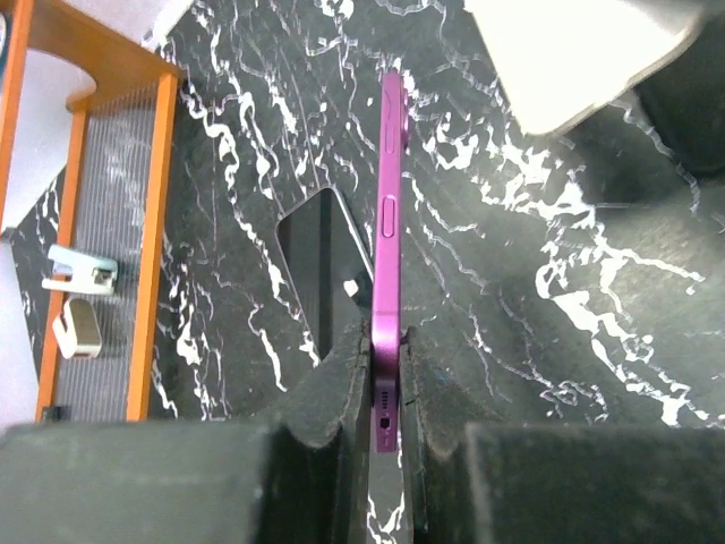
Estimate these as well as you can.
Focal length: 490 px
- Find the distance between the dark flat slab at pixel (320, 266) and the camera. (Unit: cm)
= 40.3
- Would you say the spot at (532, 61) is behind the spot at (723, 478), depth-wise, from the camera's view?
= yes
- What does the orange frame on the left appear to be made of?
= It looks like it is made of wood.
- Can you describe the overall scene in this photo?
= A gripper holds a slim purple phone edge-on above a dark surface with white marble-like veins. Another phone with a dark screen lies on the surface, and an orange-framed rack with a couple of small pale items is on the left. A pale flat object and a black item are at the upper right.
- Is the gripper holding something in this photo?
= Yes, there is an object held between its jaws.
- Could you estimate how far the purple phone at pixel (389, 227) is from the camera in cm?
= 14.2
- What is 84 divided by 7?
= It's 12
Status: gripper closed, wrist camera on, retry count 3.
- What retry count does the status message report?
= 3 retries
